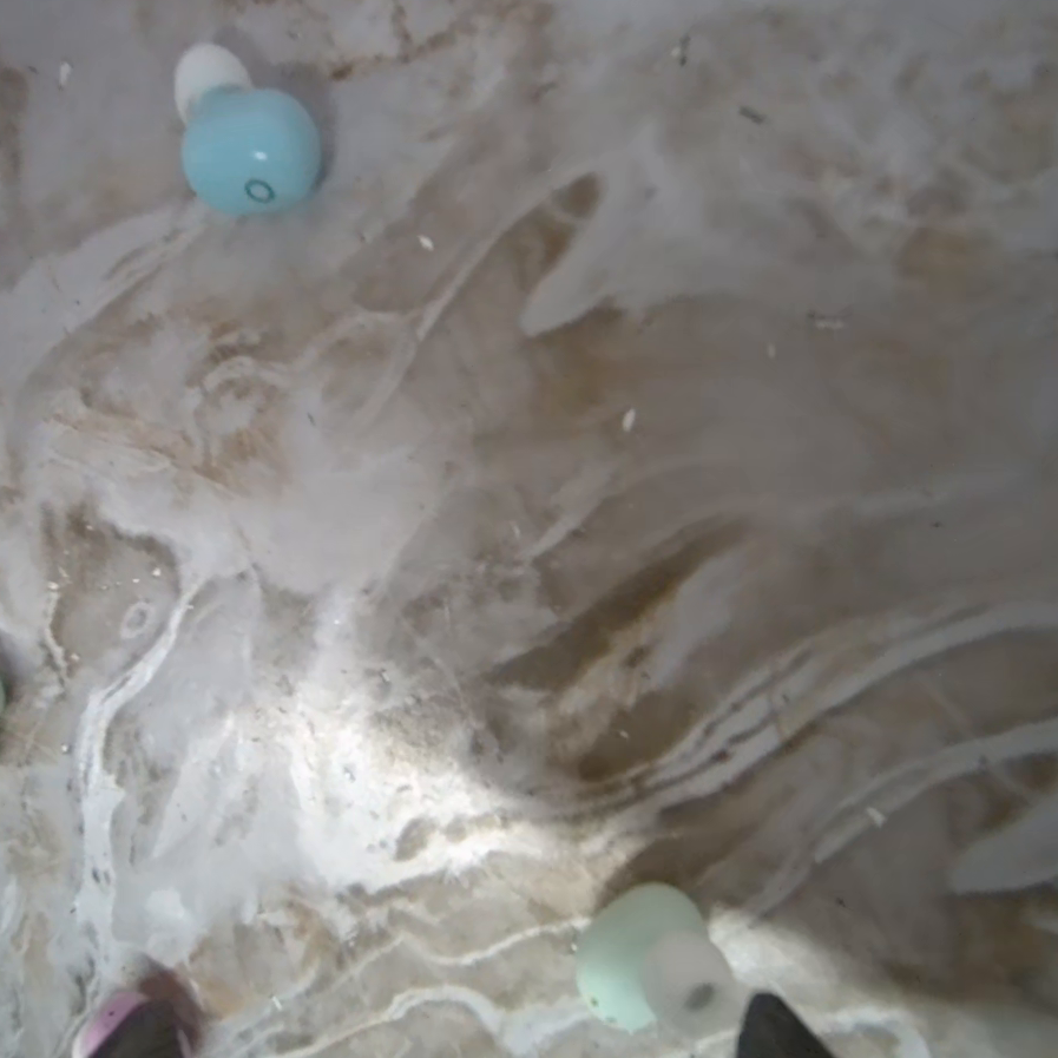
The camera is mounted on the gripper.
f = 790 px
<question>If the robot turns its camera a little to the left, does the blue earbud located at [253, 153] move toward the middle of the view?</question>
<answer>yes</answer>
<question>If a sheet slid horizontally across the camera's lens and covered the mint earbud located at [641, 968] before the blue earbud located at [253, 153], which side did it come in from, right or left?</question>
<answer>right</answer>
